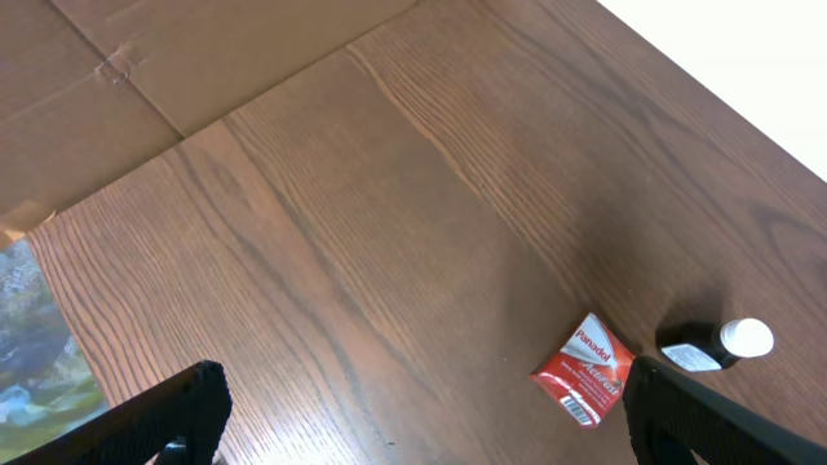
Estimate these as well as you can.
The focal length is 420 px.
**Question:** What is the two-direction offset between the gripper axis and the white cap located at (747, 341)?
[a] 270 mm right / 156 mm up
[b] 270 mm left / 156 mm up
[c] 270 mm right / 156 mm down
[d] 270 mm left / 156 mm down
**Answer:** [c] 270 mm right / 156 mm down

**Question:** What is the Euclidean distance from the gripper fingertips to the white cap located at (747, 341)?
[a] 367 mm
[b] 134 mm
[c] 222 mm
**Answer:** [a] 367 mm

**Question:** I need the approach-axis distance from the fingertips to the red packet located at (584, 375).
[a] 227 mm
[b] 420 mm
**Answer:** [a] 227 mm

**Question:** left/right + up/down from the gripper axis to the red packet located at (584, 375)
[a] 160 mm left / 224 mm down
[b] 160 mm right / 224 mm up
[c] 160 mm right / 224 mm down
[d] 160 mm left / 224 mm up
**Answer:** [c] 160 mm right / 224 mm down

